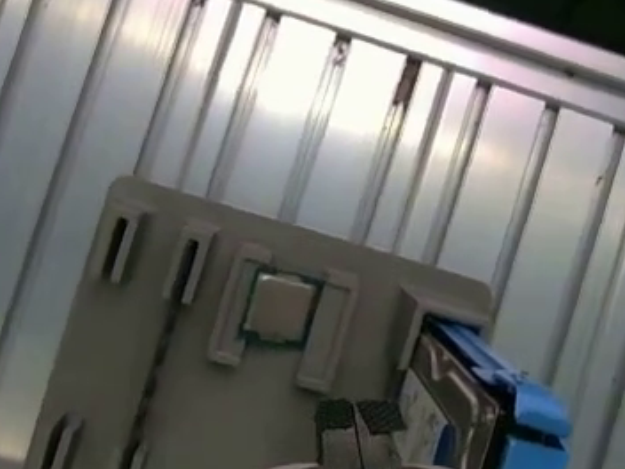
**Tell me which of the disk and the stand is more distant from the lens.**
the stand

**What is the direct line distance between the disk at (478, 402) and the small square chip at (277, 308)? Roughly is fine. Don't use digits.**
six inches

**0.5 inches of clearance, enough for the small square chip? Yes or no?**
no

